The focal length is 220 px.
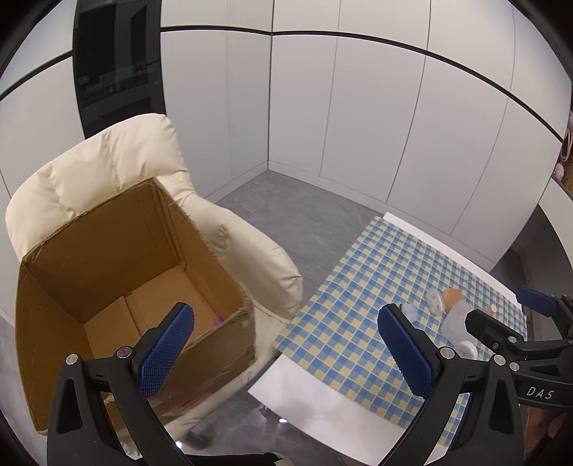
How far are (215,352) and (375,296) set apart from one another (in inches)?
12.08

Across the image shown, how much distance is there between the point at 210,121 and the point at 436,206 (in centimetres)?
133.6

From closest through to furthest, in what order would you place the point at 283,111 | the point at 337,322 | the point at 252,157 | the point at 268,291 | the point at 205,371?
the point at 205,371, the point at 337,322, the point at 268,291, the point at 283,111, the point at 252,157

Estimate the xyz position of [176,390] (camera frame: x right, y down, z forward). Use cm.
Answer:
(-11.7, 16.0, 17.7)

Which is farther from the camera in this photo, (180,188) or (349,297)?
(180,188)

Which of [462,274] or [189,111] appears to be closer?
[462,274]

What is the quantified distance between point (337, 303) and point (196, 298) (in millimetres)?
266

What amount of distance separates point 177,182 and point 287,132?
1091mm

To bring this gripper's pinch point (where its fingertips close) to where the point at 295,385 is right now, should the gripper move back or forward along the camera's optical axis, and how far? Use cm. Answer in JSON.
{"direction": "forward", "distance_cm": 13.7}

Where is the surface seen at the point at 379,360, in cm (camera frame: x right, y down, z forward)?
(15.0, 18.8, 29.2)

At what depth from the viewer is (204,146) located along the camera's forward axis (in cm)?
102.3

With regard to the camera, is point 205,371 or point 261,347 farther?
point 261,347

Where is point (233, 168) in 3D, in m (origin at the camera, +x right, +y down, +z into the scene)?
(-0.327, -0.468, 1.309)

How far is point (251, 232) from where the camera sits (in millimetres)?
371

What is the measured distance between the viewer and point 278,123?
4.357 feet

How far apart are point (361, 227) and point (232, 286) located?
1138mm

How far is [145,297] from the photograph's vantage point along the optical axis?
377 mm

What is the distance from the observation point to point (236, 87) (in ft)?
3.176

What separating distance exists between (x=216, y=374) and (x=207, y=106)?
1114 mm

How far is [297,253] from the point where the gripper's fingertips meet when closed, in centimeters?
93.3

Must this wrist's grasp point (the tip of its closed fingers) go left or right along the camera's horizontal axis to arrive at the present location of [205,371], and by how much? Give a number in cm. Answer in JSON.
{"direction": "left", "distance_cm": 8.4}

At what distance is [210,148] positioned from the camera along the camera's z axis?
1.065 metres

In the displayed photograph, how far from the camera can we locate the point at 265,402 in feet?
0.814

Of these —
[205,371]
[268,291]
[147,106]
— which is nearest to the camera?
[205,371]

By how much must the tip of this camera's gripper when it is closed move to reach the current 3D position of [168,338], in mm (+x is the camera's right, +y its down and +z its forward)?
(-50, 6, -52)

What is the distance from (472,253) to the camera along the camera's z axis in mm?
1035

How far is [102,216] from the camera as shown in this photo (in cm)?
25.9
